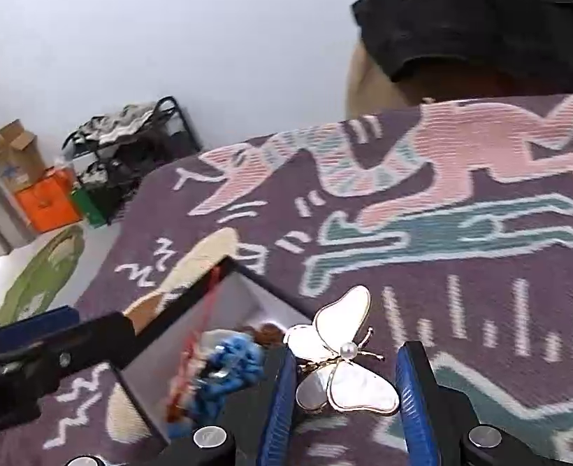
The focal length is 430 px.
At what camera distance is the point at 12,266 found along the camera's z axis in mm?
2313

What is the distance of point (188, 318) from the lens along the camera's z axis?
0.29m

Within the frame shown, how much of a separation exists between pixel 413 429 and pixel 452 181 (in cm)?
32.1

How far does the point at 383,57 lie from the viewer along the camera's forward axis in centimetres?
54.4

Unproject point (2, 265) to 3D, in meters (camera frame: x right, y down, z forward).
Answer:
(-1.898, 0.193, 2.401)

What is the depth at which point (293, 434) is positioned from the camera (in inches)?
9.54

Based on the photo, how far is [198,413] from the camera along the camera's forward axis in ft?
0.77

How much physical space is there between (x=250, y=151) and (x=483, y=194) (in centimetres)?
26.4

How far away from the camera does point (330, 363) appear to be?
12.0cm

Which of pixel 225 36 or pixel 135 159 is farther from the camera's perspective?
pixel 135 159

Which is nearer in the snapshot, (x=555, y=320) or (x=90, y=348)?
(x=90, y=348)

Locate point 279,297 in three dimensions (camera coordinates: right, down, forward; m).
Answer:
(-0.005, 0.040, 0.269)

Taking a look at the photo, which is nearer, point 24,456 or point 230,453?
point 230,453

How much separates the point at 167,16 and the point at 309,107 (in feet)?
2.40

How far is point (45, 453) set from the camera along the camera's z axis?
0.935ft

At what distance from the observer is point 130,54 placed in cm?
173.3

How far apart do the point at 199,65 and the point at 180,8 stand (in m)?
0.27

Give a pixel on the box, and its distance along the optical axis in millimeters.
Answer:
(167, 317), 283 millimeters
